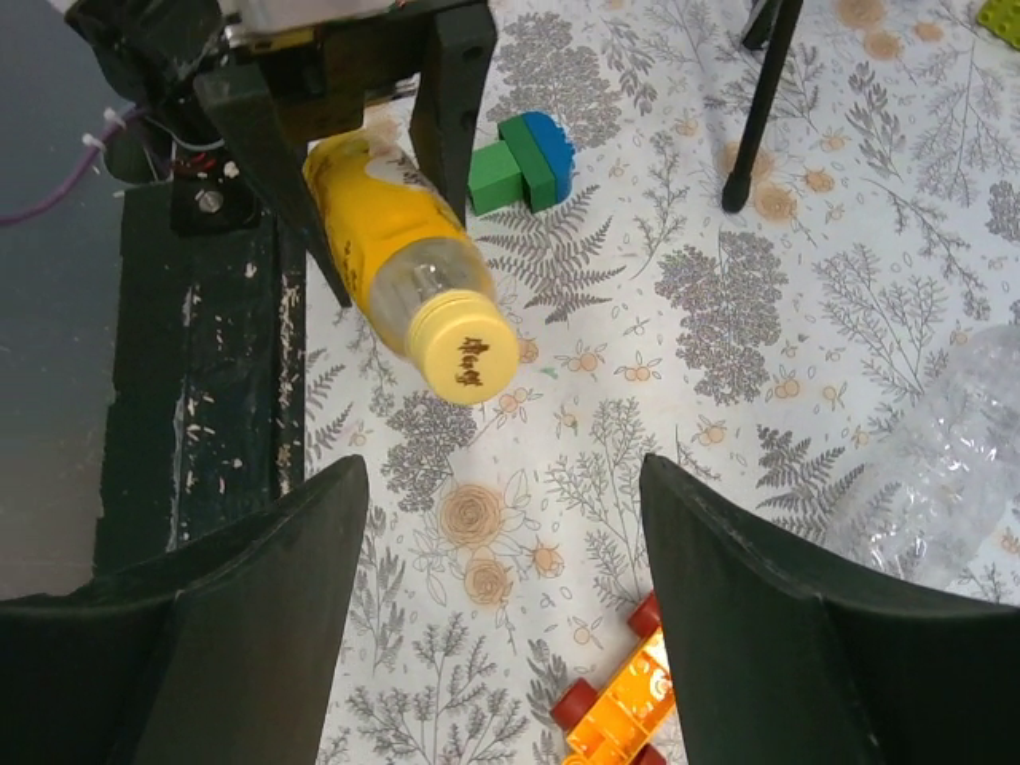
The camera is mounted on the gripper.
Suppose the robot picks up the bottle at pixel (416, 274), then the orange toy car. Which way does its hand move between the picks, left or right? Answer: right
Tap the bottle at pixel (416, 274) on its right side, camera view. Does the bottle at pixel (416, 274) end up closer or farther, relative to the orange toy car? Answer: farther
Would the camera flash's light be weaker by the time it reached the orange toy car than at the bottle at pixel (416, 274)? Answer: yes
Which direction should the bottle at pixel (416, 274) be pushed, toward the camera or away from the camera, so it ends up the same distance from the lens as the orange toy car? Answer: away from the camera
